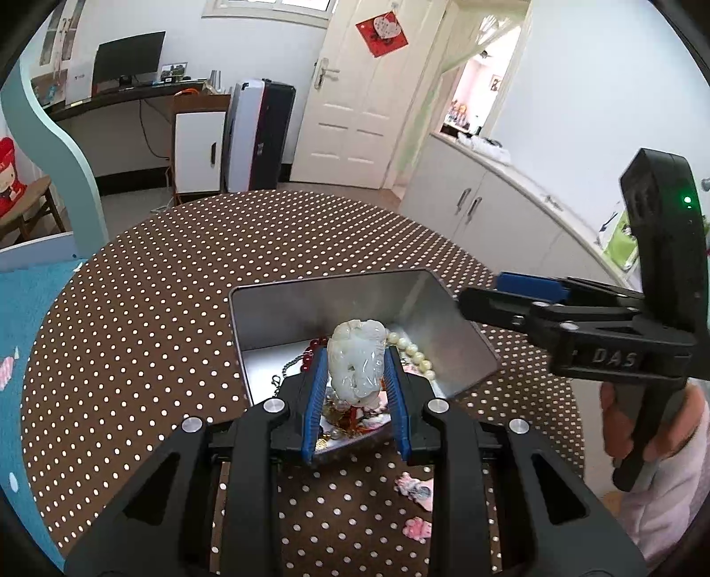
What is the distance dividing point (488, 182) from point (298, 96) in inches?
59.06

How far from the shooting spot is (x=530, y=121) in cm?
103.7

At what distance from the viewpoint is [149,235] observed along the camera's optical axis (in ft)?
0.767

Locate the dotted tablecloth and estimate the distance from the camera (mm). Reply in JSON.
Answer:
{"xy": [132, 333], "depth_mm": 156}

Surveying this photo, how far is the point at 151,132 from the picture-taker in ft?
4.184

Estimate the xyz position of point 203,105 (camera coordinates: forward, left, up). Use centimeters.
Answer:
(94.5, 73.3, 86.8)

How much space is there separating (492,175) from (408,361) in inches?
37.20

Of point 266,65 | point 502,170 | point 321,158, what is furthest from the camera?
point 321,158

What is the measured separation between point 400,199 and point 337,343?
2.402 m

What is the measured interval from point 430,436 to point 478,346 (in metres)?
0.112

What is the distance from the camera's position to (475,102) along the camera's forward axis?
383.2cm

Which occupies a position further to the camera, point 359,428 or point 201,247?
point 201,247

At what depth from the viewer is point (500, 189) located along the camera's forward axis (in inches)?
33.69

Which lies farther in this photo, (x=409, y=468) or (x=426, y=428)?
(x=409, y=468)

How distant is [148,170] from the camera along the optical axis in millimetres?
1434

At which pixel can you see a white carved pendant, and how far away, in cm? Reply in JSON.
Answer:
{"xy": [357, 363], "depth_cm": 11.9}

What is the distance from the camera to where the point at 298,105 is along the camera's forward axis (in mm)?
1638

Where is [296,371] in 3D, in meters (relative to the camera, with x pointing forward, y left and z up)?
(0.181, 0.041, -0.060)

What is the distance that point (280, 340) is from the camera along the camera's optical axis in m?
0.186
